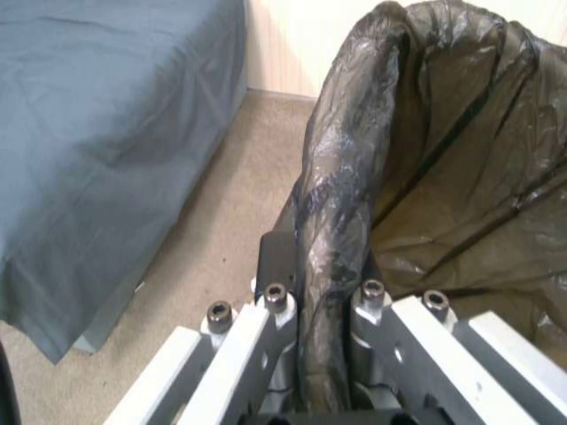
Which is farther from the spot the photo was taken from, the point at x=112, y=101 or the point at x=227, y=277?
The point at x=227, y=277
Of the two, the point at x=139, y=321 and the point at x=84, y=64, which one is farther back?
The point at x=139, y=321
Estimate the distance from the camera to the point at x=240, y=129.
~89.2 cm
